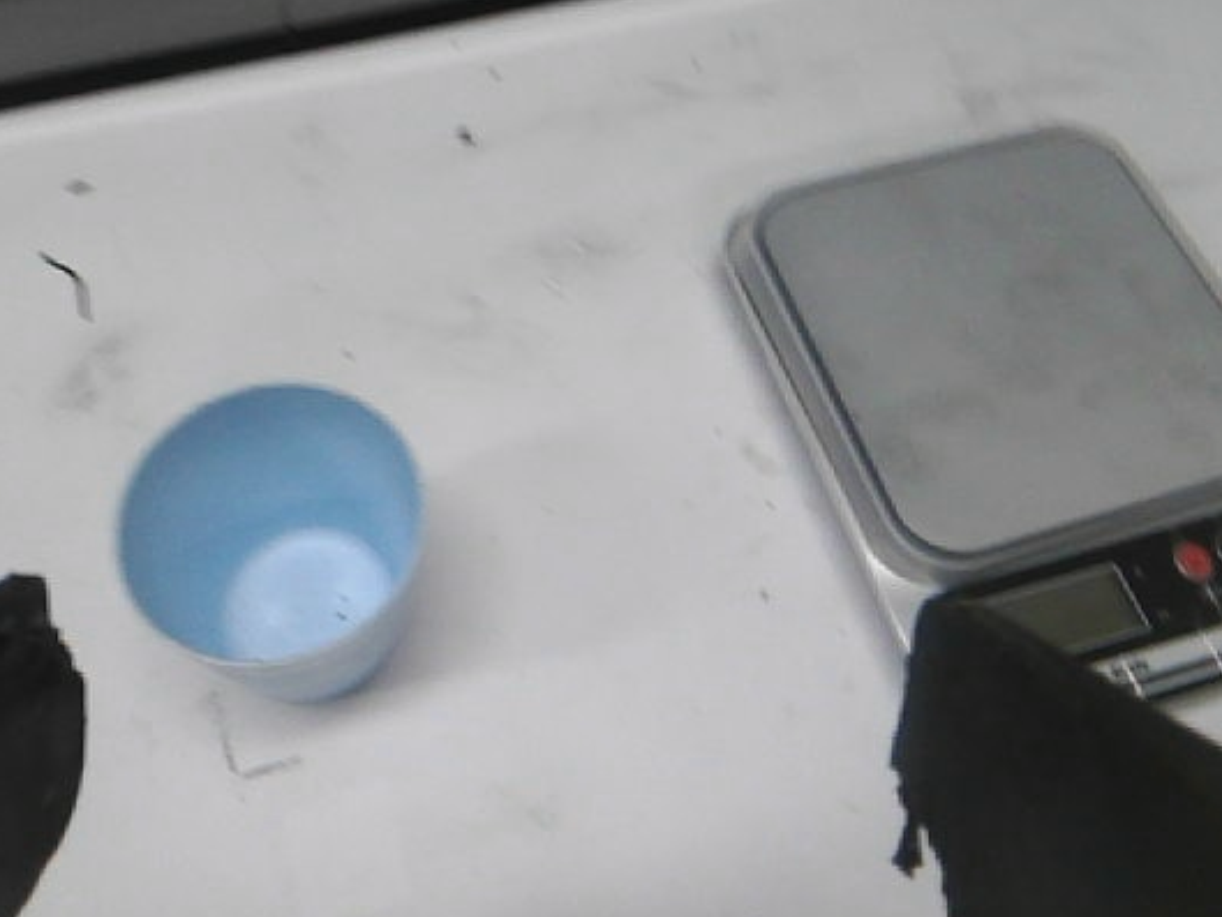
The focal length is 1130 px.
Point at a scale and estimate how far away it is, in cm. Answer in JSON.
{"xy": [1012, 349], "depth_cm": 35.9}
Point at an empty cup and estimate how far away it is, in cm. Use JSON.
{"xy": [276, 539], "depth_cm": 35.7}
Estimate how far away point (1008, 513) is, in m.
0.333
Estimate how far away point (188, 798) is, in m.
0.326
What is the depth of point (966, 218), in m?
0.382
